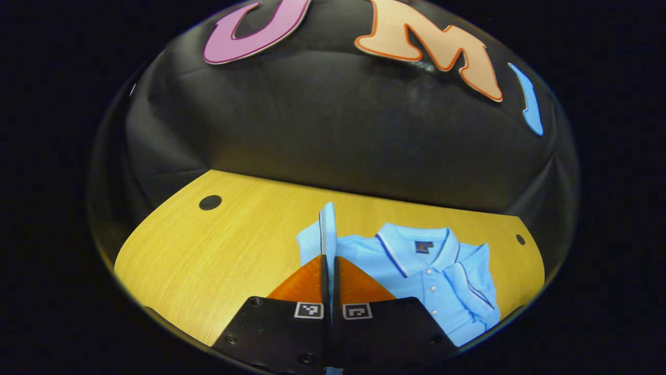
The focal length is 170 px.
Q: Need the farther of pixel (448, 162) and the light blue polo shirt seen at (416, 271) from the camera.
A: pixel (448, 162)
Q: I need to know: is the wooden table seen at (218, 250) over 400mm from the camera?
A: No.
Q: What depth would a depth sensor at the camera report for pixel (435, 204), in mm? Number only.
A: 345
